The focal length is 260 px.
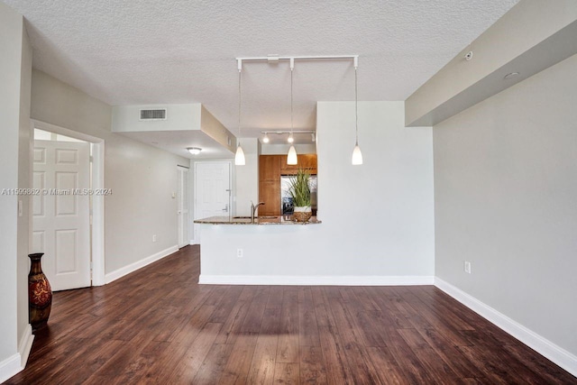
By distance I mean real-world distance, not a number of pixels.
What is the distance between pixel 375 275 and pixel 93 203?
3.97 m

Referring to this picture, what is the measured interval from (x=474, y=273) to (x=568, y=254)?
1.04 metres

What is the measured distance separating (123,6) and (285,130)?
11.6 feet

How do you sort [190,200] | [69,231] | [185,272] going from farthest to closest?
[190,200], [185,272], [69,231]

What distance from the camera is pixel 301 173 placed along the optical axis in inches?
142

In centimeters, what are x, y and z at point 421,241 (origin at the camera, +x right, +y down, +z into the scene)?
(180, 66, 355)

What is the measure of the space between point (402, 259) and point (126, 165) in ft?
14.2

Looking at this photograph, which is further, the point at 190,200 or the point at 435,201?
the point at 190,200

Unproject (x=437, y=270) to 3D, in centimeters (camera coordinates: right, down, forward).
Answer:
(199, 103, 349)

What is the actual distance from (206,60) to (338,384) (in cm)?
287

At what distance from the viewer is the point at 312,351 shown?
6.73ft

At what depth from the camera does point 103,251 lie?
142 inches

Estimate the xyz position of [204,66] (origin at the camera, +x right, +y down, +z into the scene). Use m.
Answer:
(-0.85, -1.27, 2.63)

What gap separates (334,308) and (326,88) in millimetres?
2530

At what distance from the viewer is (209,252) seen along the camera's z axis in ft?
12.0

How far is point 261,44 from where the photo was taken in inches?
89.4

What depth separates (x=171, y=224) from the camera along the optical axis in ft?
18.2

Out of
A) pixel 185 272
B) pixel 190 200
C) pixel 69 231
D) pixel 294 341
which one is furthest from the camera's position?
pixel 190 200

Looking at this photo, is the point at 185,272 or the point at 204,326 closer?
the point at 204,326

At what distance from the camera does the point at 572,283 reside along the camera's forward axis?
182 centimetres

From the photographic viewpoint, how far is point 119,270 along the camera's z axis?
392 cm

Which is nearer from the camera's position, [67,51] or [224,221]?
[67,51]

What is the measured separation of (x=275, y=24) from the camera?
2.02 metres
